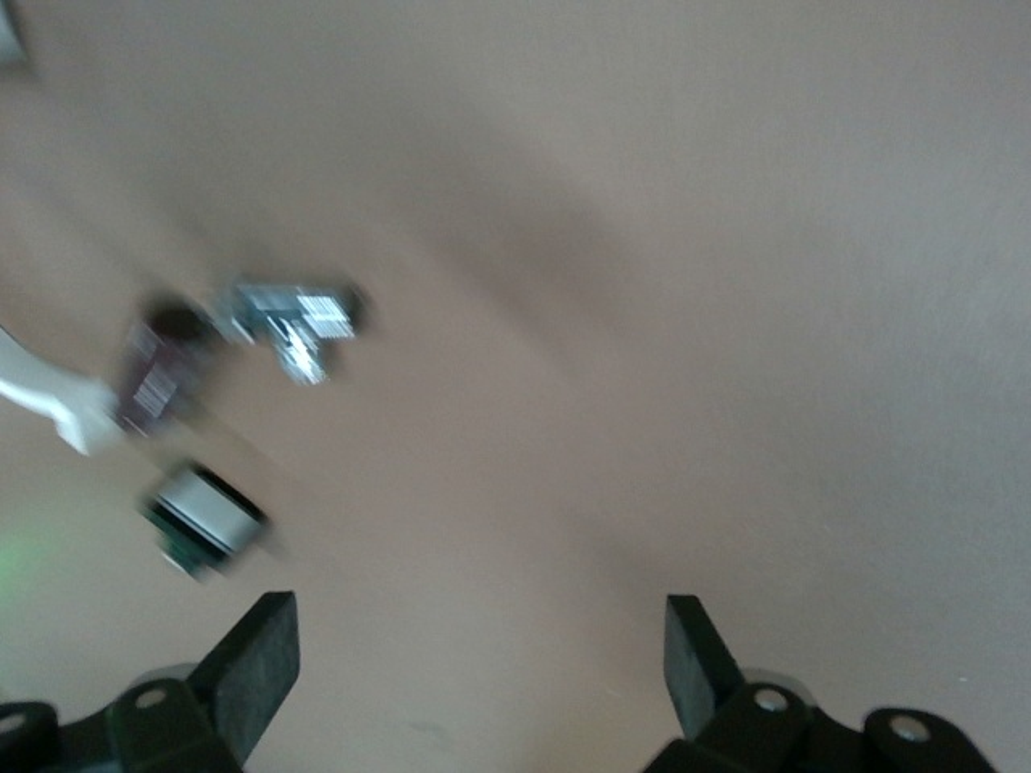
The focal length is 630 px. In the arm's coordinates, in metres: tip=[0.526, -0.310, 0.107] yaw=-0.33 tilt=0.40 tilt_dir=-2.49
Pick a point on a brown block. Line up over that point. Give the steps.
Brown block: pixel (161, 367)
Spot straight below the gripper: (555, 435)
Error right in the image ≈ -0.165 m
Error up in the image ≈ 0.030 m
Image right, in the arm's axes = (cos(yaw), sin(yaw)) = (cos(-0.33), sin(-0.33)) = (0.946, -0.324)
Image up, in the arm's axes = (-sin(yaw), cos(yaw)) = (0.324, 0.946)
Move = error right * image right + error up * image up = -0.165 * (0.946, -0.324) + 0.030 * (0.324, 0.946) = (-0.146, 0.082) m
New position = tip + move = (0.526, -0.310) + (-0.146, 0.082) = (0.380, -0.228) m
Distance to move = sqrt((-0.146)^2 + 0.082^2) = 0.167 m
Already lined up (within 0.02 m)? 0.167 >= 0.02, so no
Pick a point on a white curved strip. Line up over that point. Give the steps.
White curved strip: pixel (47, 395)
Spot straight below the gripper: (555, 435)
Error right in the image ≈ -0.247 m
Error up in the image ≈ 0.006 m
Image right, in the arm's axes = (cos(yaw), sin(yaw)) = (cos(-0.33), sin(-0.33)) = (0.946, -0.324)
Image up, in the arm's axes = (-sin(yaw), cos(yaw)) = (0.324, 0.946)
Move = error right * image right + error up * image up = -0.247 * (0.946, -0.324) + 0.006 * (0.324, 0.946) = (-0.232, 0.086) m
New position = tip + move = (0.526, -0.310) + (-0.232, 0.086) = (0.294, -0.224) m
Distance to move = sqrt((-0.232)^2 + 0.086^2) = 0.247 m
Already lined up (within 0.02 m)? 0.247 >= 0.02, so no
